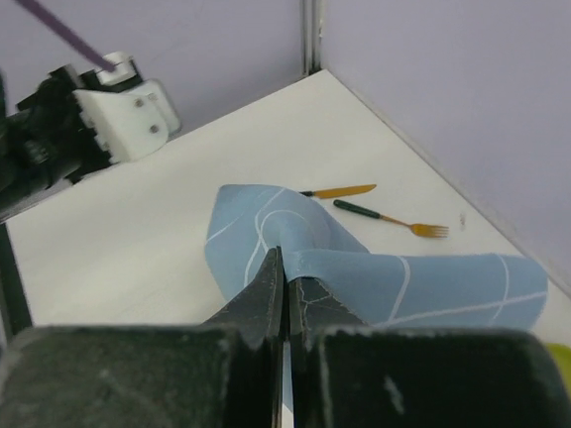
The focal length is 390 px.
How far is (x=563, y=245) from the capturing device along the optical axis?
54.0 cm

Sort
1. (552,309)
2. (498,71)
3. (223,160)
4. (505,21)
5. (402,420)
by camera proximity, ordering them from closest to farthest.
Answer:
(402,420) → (505,21) → (498,71) → (552,309) → (223,160)

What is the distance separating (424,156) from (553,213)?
0.24 metres

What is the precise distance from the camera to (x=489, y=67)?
501 millimetres

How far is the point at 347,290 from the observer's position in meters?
0.12

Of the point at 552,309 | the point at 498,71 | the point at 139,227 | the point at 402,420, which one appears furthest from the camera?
the point at 139,227

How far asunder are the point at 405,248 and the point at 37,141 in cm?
52.0

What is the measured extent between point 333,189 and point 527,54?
0.35 meters

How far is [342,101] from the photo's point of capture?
0.80m

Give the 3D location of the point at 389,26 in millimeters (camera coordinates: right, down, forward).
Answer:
(170, -307, 623)

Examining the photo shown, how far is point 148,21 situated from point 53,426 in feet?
2.37

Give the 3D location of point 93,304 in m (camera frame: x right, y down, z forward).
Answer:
(-0.299, 0.142, 0.607)

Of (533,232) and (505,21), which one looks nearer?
(505,21)

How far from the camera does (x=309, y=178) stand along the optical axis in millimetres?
704

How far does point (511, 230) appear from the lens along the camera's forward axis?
0.61 metres

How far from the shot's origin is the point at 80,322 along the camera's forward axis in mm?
594

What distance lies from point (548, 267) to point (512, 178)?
150 millimetres

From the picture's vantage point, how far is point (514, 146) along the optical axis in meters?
0.53

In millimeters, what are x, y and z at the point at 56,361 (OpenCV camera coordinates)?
(-19, 12, 33)

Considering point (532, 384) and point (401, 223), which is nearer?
point (532, 384)

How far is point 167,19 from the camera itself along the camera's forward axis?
2.125 ft

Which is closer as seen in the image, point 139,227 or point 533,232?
point 533,232

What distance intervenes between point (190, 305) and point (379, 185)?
37.7cm
